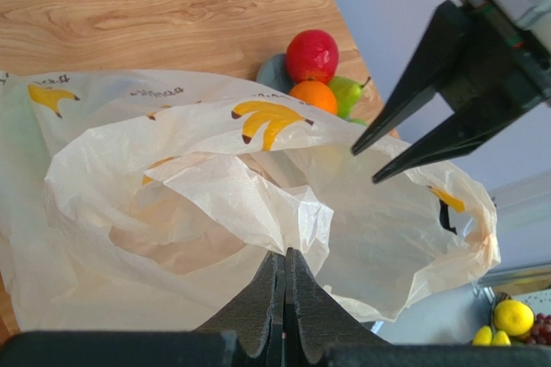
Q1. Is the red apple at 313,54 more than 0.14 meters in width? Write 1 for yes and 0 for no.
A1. 0

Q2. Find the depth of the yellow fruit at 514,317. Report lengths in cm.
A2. Approximately 87.0 centimeters

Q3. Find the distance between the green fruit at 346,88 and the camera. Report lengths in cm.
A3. Approximately 60.3 centimeters

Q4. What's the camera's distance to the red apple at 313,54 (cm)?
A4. Approximately 57.1 centimeters

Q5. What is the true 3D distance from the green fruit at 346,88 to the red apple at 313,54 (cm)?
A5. Approximately 7.2 centimeters

